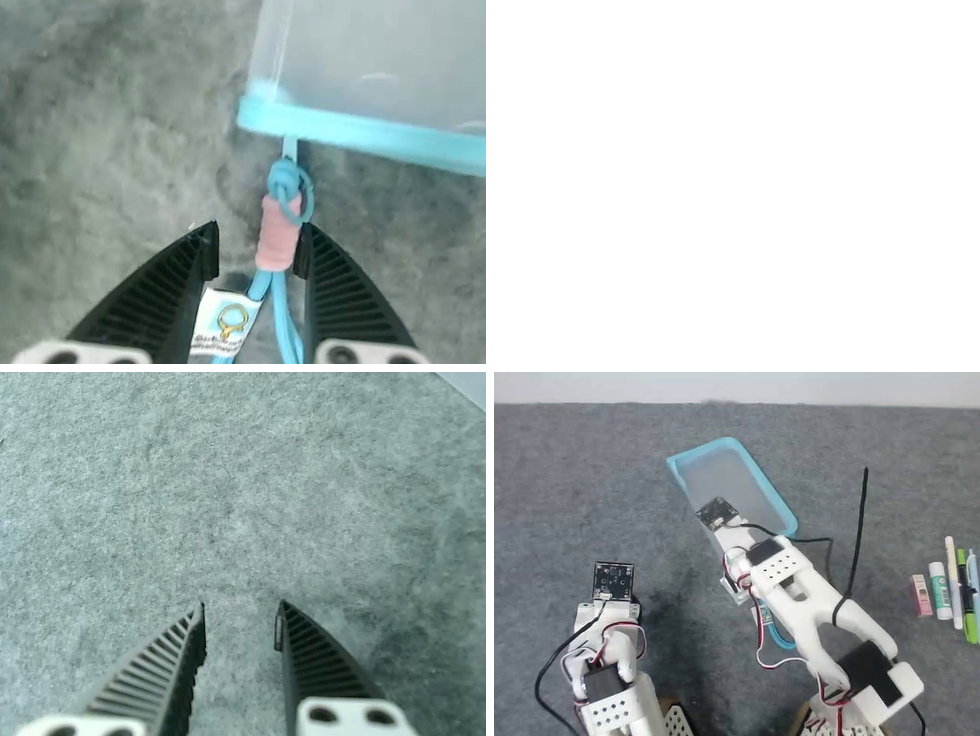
Depth of the pouch near <372, 56> from the viewer? No need to be exact. Use a full sentence.
=> The camera is separated from the pouch near <372, 56> by 0.14 m.
depth of the surface at <36, 30>
No need to be exact. Use a full sentence.
=> The surface at <36, 30> lies at roughly 0.14 m from the camera.
Distance of the surface at <322, 253> from the lens? No need to be exact. Use a full sentence.
=> The surface at <322, 253> sits 0.11 m from the camera.
Range to the surface at <337, 222>? No need to be exact. Use a full sentence.
=> The surface at <337, 222> has a depth from the camera of 0.15 m.
